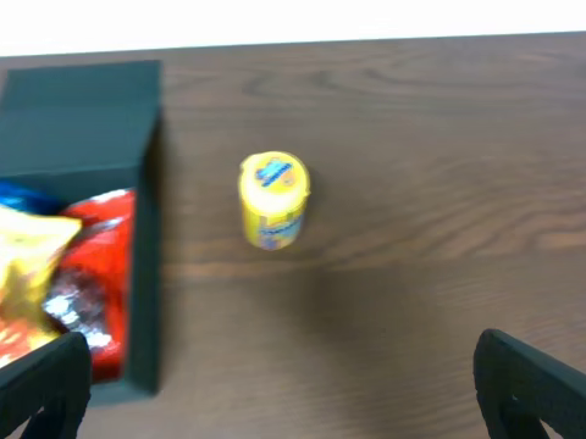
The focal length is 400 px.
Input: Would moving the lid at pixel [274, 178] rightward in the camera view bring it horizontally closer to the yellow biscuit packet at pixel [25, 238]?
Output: no
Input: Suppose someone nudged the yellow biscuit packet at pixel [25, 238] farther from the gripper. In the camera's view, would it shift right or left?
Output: left
